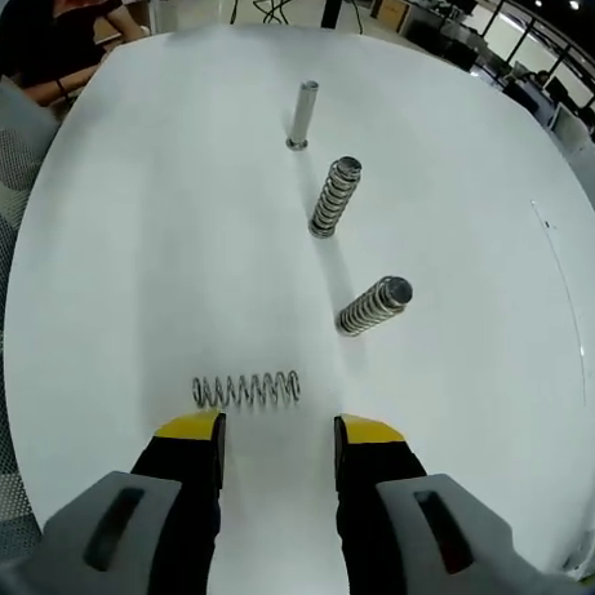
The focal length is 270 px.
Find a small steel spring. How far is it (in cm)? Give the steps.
Location: (265, 390)
Opposite edges: (192, 393), (298, 386)
Size in pixels = sqrt((298 - 192)**2 + (393 - 386)**2) = 106 px
True size ~ 5.5 cm
Distance = focal length * true size / size in pixels = 270 * 5.5 / 106 = 14.0 cm
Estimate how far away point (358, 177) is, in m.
0.12
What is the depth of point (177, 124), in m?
0.19
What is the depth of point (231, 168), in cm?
17.8
